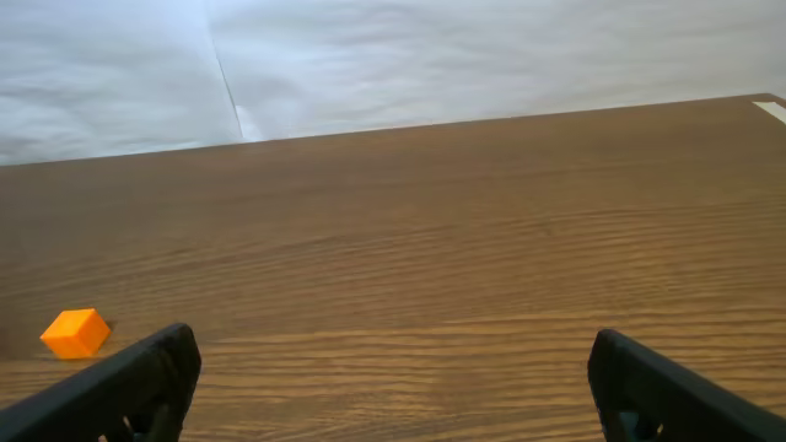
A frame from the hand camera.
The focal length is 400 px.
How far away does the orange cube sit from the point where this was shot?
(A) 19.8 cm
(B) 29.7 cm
B

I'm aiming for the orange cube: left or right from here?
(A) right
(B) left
B

